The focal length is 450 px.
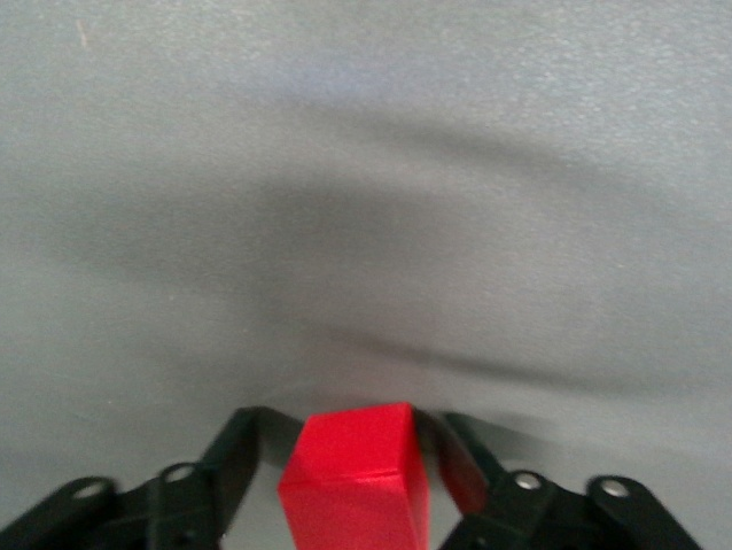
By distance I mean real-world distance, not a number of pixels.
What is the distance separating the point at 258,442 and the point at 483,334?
86 millimetres

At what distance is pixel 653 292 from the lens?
0.13 m

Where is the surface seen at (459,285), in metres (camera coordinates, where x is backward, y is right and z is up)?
(-0.132, 0.028, -0.003)

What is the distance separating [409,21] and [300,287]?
0.08 metres

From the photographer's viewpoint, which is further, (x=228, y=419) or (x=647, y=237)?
(x=228, y=419)

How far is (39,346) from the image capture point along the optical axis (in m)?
0.16

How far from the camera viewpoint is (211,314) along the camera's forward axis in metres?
0.14

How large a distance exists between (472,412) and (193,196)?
0.363ft

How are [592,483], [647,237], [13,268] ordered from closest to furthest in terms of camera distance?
[592,483] < [647,237] < [13,268]

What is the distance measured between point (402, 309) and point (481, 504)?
0.06 m

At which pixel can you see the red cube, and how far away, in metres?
(357, 483), 0.110 metres

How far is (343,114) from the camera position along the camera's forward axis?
0.12 m

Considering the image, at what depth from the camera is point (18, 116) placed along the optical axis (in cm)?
13.7

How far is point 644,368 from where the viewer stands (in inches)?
5.19

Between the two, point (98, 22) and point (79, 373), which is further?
point (79, 373)

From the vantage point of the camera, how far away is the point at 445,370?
0.14m

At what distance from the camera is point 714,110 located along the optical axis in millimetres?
113

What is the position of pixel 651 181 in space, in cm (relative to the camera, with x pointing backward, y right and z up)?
(-11.9, 7.8, 2.5)
